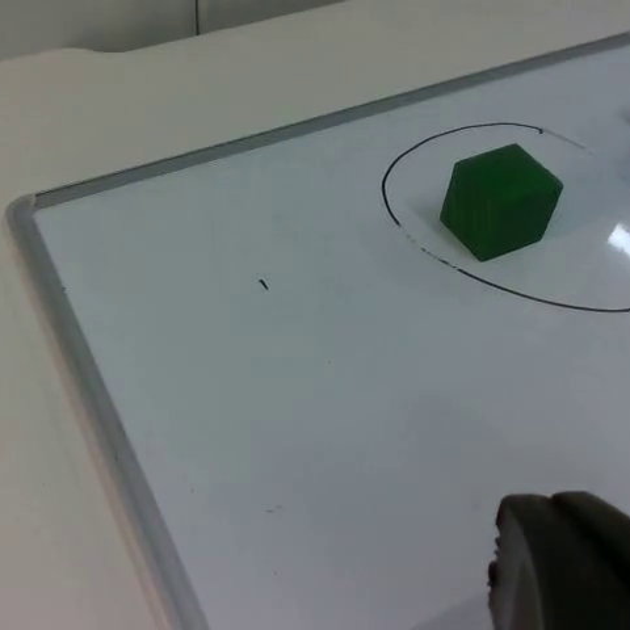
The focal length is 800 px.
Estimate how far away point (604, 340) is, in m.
0.493
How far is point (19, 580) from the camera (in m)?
0.391
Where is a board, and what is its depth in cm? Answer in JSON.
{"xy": [322, 390], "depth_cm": 46.7}
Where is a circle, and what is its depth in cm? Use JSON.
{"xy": [589, 261], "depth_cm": 53.9}
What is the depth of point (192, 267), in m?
0.537
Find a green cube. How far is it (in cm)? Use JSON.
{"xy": [502, 196], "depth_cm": 50.3}
